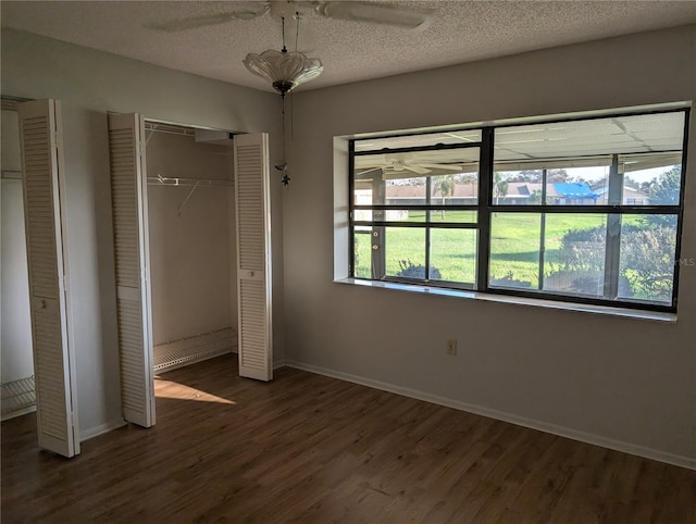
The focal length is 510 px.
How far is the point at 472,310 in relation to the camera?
3.71 meters

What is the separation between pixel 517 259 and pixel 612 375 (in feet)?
3.22

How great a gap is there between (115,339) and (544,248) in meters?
3.00

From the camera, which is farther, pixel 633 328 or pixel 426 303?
pixel 426 303

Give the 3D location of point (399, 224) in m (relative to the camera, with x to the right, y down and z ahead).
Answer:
(0.43, -0.31, 4.25)

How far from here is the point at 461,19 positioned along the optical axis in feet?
8.84

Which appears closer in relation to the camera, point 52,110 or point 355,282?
point 52,110

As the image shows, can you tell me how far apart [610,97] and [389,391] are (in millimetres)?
2615

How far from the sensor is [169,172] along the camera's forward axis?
4598mm

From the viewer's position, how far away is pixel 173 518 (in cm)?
246

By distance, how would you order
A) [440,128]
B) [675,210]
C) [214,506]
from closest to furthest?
[214,506] → [675,210] → [440,128]

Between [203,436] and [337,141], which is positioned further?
[337,141]

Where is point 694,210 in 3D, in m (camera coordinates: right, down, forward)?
(1.93, -0.29, 2.85)

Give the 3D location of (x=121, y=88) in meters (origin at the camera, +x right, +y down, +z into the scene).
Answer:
(-1.51, -1.16, 3.42)

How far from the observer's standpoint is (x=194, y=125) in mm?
3898

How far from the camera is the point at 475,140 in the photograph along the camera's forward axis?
3.80 metres

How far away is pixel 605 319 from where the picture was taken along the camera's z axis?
10.4 feet

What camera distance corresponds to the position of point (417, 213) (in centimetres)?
415

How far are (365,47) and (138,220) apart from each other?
180cm

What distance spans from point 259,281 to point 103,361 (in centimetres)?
132

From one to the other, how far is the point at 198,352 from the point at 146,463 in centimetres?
197

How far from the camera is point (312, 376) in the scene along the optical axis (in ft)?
14.8

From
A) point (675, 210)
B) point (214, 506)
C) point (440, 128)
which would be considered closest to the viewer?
point (214, 506)
